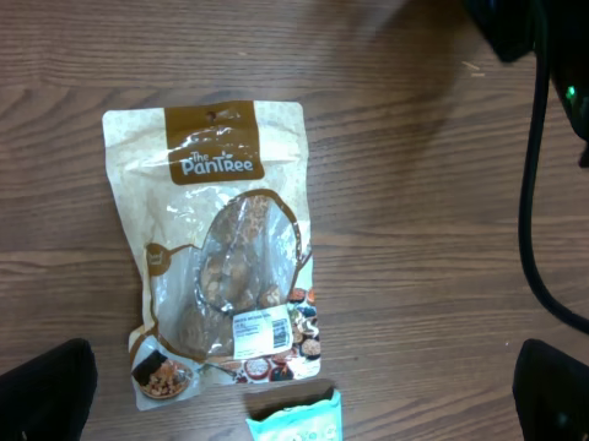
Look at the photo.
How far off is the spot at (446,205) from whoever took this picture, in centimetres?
around 36.7 centimetres
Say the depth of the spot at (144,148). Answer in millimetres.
around 287 millimetres
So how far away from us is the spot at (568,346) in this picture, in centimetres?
around 39.9 centimetres
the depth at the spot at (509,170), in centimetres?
around 37.9 centimetres
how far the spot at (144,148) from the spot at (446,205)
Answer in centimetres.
around 26.3 centimetres
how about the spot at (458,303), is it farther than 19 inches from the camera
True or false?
false
